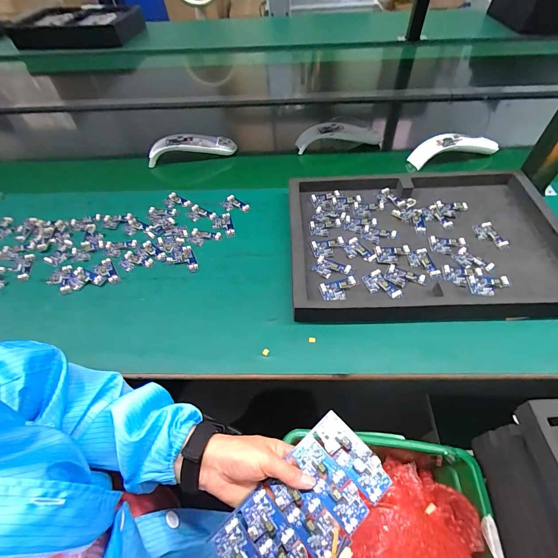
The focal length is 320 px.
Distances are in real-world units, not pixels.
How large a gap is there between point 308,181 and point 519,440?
513 mm

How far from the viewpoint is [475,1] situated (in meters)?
1.921

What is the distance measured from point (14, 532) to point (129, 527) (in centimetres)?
16.8

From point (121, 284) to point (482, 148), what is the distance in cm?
76.9

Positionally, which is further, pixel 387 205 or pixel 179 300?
pixel 387 205

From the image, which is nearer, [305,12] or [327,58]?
[327,58]

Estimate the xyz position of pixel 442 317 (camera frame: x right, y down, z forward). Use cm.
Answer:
(22.7, 5.4, 44.1)

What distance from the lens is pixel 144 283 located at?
0.518m

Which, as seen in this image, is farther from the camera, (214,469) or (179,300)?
(179,300)

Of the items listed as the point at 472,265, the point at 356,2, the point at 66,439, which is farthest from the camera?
the point at 356,2

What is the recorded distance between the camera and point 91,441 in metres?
0.338

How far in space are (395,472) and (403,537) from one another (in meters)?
0.134

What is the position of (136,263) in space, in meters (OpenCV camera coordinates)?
(-0.241, -0.026, 0.536)

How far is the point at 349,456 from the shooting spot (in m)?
0.362

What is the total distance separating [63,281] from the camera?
1.697 feet

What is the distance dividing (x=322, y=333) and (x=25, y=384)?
1.102ft

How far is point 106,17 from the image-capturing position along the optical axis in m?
1.214

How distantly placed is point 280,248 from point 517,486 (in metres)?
0.472

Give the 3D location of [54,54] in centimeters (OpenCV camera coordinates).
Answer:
(-86.5, -86.5, 122.6)

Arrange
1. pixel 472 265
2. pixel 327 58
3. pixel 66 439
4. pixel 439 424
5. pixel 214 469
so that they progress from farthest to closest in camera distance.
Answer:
pixel 327 58 → pixel 439 424 → pixel 472 265 → pixel 214 469 → pixel 66 439

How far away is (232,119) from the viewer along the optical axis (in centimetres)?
100.6

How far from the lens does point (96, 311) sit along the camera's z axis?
48.6 cm

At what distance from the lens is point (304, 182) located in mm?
592
